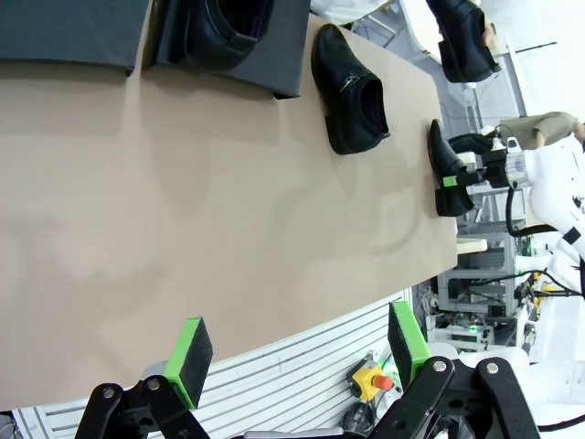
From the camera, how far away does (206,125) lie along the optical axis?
1.409 ft

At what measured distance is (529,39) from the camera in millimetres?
2821

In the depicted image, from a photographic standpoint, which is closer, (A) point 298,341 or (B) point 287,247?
(B) point 287,247

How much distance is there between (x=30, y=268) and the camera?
277 mm

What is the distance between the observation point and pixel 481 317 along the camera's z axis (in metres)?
2.384

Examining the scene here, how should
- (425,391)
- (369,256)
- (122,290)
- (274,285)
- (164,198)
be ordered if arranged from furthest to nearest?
(369,256), (274,285), (164,198), (122,290), (425,391)

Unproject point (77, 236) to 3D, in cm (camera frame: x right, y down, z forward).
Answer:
(-24.1, 1.3, 31.6)

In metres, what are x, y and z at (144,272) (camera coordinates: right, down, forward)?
(-0.178, 0.056, 0.368)

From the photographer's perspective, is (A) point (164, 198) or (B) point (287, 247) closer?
(A) point (164, 198)

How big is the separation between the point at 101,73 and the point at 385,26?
2.961m

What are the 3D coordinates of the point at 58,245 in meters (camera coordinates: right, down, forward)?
(-0.259, 0.023, 0.301)

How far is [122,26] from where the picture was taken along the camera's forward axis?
11.12 inches

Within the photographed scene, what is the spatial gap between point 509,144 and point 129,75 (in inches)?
31.70

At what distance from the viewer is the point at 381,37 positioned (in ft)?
8.344

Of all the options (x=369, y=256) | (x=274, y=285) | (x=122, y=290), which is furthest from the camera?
(x=369, y=256)

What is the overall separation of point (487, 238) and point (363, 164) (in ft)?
6.962

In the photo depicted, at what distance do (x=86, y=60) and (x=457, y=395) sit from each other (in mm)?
392

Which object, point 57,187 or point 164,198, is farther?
point 164,198

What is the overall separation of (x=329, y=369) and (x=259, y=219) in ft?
1.525

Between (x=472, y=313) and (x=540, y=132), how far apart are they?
62.90 inches

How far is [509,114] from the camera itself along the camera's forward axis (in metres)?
3.210

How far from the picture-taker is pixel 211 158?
43.5 centimetres

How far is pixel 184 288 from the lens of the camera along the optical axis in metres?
0.400
